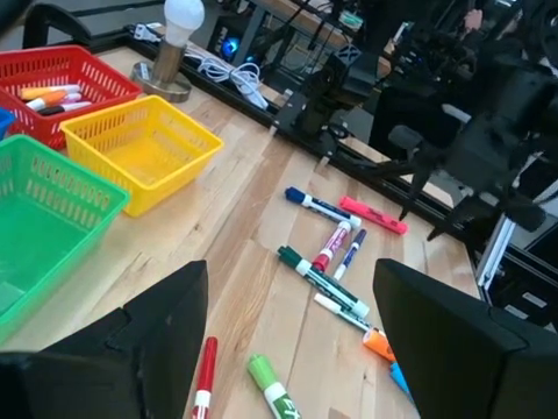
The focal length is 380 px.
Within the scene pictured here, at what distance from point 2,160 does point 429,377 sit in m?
0.35

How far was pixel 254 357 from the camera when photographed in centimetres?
31.5

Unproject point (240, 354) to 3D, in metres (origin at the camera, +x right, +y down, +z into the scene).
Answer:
(-0.034, 0.127, 0.326)

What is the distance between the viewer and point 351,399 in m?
0.35

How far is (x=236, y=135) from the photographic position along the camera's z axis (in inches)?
24.09

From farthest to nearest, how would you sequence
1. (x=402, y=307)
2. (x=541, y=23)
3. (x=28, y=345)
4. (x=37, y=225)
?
(x=541, y=23)
(x=37, y=225)
(x=28, y=345)
(x=402, y=307)

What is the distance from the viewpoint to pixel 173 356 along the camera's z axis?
0.07 metres

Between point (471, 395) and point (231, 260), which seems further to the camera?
point (231, 260)

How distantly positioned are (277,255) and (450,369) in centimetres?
37.3

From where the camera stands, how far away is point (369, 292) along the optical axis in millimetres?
476

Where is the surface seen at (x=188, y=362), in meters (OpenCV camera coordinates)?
(-0.021, 0.035, 0.085)

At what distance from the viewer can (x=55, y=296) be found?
0.937ft

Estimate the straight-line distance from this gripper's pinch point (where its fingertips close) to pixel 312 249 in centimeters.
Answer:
37.9

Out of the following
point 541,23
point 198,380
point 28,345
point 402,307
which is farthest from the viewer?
point 541,23

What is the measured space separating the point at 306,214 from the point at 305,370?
236 millimetres

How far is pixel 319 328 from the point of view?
0.39 metres

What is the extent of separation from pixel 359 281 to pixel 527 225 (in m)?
0.19

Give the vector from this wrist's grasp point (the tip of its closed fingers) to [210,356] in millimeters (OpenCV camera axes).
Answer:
(-60, 99, 192)

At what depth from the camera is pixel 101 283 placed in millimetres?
312

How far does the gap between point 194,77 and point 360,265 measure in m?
0.44

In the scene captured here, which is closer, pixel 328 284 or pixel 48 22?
pixel 328 284

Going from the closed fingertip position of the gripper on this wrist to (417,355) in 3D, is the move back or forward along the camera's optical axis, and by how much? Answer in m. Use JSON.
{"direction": "back", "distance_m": 0.025}

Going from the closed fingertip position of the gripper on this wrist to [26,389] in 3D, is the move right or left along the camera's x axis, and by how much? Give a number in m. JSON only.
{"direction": "left", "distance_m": 0.029}

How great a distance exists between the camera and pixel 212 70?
2.313ft

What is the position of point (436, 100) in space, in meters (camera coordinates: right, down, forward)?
(0.894, -0.619, 2.188)

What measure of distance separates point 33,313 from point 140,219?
13.9cm

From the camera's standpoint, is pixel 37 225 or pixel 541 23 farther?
pixel 541 23
